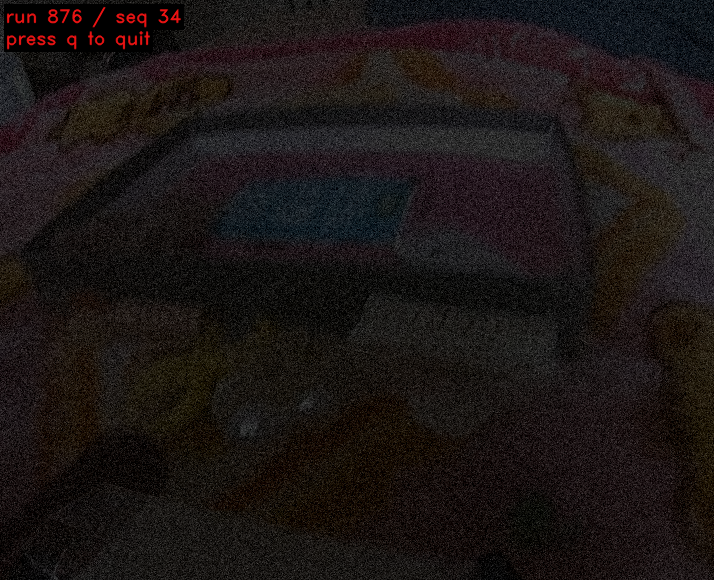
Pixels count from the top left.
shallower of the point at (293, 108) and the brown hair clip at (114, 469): brown hair clip at (114, 469)
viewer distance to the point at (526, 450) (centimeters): 18.8
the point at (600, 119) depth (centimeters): 45.6
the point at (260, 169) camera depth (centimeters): 42.5
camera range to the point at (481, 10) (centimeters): 60.3
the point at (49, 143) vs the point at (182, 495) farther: point at (49, 143)
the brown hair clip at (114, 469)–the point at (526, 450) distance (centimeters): 14.4
